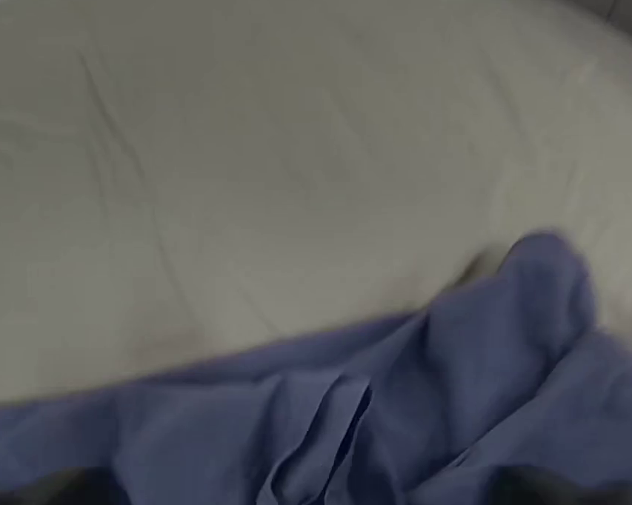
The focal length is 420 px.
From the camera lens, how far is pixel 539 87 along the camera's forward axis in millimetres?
652

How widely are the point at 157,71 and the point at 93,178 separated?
0.203 m

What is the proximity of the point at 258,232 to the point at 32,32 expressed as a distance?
0.569 metres

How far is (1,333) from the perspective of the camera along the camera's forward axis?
0.708 ft

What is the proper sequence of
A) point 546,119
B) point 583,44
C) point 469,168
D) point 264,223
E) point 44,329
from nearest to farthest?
point 44,329, point 264,223, point 469,168, point 546,119, point 583,44

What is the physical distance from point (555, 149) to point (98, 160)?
0.548 meters

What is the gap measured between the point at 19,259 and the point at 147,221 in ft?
0.330

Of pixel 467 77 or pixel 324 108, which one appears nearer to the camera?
pixel 324 108

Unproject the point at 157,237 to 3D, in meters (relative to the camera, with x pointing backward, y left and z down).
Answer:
(-0.290, 0.114, -0.012)

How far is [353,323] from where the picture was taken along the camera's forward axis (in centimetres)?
27.6

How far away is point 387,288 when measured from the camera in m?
0.301

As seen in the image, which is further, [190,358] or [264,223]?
[264,223]

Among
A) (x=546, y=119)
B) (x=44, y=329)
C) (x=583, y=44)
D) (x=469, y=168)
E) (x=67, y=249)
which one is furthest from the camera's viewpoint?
(x=583, y=44)

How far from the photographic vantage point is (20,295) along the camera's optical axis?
0.236 meters

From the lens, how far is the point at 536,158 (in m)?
0.479

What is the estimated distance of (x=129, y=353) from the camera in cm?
23.0

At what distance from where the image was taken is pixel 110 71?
437 mm

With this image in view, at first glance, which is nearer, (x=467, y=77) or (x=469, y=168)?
(x=469, y=168)

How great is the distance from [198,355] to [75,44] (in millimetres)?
510

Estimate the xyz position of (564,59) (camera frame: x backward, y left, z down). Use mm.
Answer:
(-820, -582, -459)

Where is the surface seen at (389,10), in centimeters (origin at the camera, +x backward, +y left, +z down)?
(-75.0, -14.9, -48.3)

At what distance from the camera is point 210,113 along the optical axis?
402mm

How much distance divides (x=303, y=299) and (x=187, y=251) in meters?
0.088
